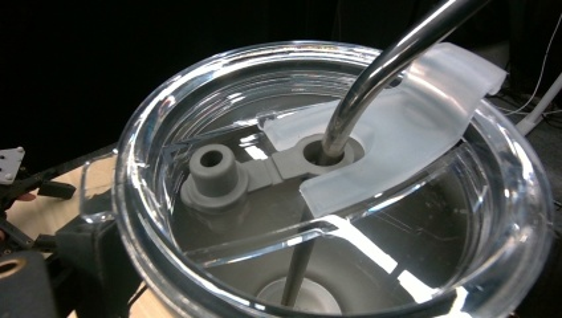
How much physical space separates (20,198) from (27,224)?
0.137 feet

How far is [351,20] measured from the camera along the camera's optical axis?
4.218 ft

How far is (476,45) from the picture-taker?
64.68 inches

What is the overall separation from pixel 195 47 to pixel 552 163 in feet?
5.281

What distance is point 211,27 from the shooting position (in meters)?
1.004

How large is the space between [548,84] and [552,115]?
17.4cm

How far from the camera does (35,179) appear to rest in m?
0.404

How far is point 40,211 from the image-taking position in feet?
1.380

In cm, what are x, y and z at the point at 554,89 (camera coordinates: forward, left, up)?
(132.1, -126.3, 31.9)

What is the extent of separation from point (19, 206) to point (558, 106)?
82.84 inches

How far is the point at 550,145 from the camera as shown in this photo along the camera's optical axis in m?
1.382

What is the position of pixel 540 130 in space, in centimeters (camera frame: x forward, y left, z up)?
(145.9, -132.4, 14.4)

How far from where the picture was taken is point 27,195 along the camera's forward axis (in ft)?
1.312

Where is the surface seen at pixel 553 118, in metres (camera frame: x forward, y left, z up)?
(1.510, -1.439, 0.211)

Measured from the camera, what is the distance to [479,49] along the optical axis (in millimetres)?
1655

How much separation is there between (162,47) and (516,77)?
1.821 m

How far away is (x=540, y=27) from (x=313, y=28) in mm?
1124

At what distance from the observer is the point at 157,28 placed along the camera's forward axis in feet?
2.897
